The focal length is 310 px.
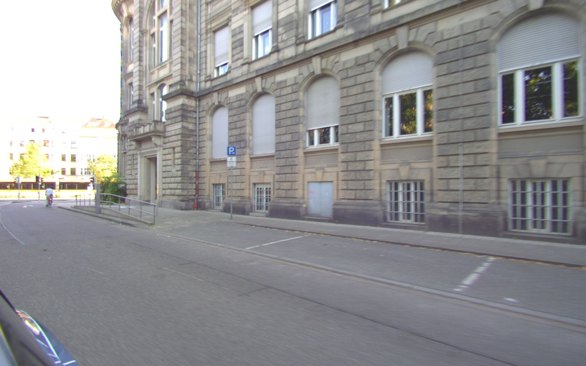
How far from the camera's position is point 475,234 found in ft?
28.8

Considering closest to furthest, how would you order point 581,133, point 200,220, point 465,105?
point 581,133
point 465,105
point 200,220

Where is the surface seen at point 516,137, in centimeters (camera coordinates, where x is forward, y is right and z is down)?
(848, 608, -120)

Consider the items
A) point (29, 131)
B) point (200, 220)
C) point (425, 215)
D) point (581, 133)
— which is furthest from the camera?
point (29, 131)

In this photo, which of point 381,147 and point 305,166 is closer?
point 381,147

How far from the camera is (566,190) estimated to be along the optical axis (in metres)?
7.84

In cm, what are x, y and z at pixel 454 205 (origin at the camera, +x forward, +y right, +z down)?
(923, 479, 66)

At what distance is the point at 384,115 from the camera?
11135 millimetres

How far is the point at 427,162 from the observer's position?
9.91 meters

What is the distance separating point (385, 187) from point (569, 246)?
16.1 ft

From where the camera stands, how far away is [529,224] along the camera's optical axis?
27.3 feet

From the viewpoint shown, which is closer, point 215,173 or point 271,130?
point 271,130

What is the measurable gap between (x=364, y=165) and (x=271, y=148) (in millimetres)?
5147

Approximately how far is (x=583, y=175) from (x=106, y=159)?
275 feet

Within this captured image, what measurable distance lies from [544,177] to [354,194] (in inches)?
212

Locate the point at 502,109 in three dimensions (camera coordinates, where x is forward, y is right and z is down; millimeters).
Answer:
(8856, 5957, -2034)

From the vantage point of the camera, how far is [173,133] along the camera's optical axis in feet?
59.3

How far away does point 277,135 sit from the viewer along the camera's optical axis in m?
14.0

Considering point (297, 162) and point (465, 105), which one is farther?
point (297, 162)

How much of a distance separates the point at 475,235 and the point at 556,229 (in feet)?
5.90

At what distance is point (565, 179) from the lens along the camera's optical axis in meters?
7.82

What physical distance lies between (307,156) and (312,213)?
2.40 meters

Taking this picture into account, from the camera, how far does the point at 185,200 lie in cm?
1765
